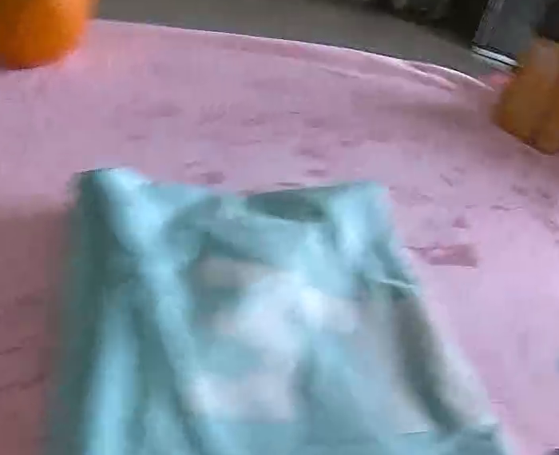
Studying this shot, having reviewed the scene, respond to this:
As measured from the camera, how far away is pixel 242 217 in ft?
1.048

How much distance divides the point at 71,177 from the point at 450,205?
0.268m

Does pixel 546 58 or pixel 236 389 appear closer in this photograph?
pixel 236 389

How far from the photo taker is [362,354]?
0.934 ft

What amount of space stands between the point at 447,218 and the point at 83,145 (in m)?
0.255

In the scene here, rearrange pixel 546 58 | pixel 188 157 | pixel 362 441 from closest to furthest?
pixel 362 441, pixel 188 157, pixel 546 58

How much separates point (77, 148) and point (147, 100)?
0.091m

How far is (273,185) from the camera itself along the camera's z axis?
388 mm

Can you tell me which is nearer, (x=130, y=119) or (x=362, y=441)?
(x=362, y=441)

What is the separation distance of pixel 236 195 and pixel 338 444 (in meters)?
0.161

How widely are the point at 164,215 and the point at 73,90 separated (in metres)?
0.190

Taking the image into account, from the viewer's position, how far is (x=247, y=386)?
249 millimetres

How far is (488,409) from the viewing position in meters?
0.276

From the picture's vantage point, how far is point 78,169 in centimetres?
35.2

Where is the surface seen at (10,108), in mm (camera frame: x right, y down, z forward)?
(-190, -92, 395)

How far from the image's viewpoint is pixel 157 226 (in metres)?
0.296

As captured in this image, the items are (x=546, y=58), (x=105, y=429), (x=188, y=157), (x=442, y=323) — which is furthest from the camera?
(x=546, y=58)

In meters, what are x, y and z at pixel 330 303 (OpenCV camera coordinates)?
(0.026, 0.039, 0.307)

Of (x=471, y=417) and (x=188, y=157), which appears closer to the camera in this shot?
(x=471, y=417)

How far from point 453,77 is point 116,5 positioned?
1398mm

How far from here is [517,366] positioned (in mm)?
311

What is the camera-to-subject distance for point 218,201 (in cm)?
32.9

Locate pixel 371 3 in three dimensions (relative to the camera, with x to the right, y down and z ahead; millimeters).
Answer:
(399, -973, 2425)
